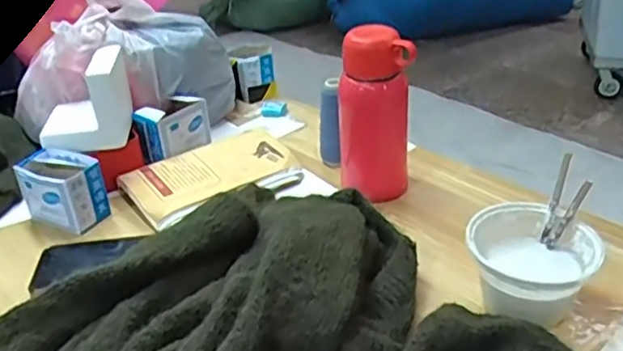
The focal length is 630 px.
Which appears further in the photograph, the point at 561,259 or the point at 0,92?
the point at 0,92

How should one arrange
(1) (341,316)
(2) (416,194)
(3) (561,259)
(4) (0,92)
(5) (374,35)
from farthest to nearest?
(4) (0,92) → (2) (416,194) → (5) (374,35) → (3) (561,259) → (1) (341,316)

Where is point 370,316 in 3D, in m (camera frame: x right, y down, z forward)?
(0.052, 0.124, 0.558)

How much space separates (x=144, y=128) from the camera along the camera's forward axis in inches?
32.11

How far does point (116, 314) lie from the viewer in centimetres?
53.7

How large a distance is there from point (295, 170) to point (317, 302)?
30.6cm

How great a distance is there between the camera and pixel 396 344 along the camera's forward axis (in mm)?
536

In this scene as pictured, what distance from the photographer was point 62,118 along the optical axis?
2.605 ft

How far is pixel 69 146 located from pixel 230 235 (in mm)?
272

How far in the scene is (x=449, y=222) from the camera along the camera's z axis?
0.70 metres

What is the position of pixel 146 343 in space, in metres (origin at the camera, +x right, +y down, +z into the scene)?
(-0.129, 0.131, 0.495)

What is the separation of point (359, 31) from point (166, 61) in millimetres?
291

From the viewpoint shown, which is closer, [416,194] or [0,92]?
[416,194]

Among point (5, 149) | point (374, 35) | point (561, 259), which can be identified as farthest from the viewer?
point (5, 149)

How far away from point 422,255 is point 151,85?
0.43 metres

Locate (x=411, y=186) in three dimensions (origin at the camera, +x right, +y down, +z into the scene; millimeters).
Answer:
(122, 13, 772)

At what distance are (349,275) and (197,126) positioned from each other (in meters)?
0.39

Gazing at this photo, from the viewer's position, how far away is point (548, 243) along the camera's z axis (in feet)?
1.94

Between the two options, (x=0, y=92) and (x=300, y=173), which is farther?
(x=0, y=92)

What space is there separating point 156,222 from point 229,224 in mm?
143

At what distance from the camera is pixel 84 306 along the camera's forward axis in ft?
1.78

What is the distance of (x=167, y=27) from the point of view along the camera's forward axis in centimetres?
88.0

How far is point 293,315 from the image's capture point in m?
0.50
